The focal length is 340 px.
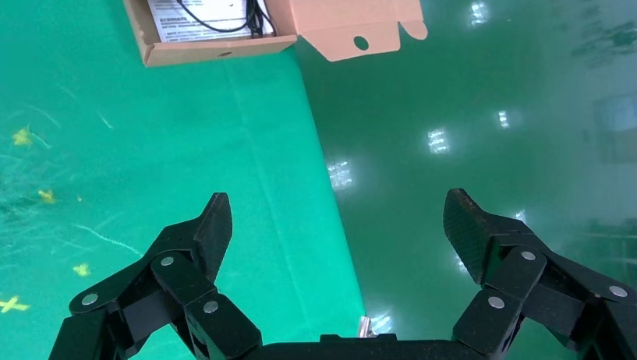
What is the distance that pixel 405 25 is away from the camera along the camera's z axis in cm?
57.9

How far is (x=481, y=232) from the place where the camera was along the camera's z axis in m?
0.118

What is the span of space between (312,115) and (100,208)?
0.286 meters

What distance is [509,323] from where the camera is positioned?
0.074 m

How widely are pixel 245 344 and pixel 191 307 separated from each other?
0.019 m

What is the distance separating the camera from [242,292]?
426mm

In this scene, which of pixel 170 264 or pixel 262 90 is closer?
pixel 170 264

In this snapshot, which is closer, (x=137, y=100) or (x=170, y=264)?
(x=170, y=264)

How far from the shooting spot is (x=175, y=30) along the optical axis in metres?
0.392

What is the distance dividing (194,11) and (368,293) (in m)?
0.467

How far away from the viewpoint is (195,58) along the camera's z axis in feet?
1.288

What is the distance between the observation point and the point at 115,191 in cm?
35.3

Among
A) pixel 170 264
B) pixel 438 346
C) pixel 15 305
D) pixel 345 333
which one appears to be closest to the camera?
pixel 438 346

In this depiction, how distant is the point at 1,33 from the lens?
307 mm

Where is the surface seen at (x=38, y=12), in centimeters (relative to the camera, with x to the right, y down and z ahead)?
(-26.9, -16.2, 32.3)

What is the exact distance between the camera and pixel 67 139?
13.01 inches

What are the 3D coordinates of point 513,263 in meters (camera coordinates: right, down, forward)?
(0.055, 0.024, 0.096)

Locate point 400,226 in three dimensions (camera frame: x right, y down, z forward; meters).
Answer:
(0.140, 0.079, 0.581)

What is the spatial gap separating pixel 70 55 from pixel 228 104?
0.166 meters

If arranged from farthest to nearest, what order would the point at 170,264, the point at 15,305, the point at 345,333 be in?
the point at 345,333
the point at 15,305
the point at 170,264

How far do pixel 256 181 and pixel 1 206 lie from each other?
0.821ft

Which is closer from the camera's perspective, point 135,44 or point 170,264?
point 170,264

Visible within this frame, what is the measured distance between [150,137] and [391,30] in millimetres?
415
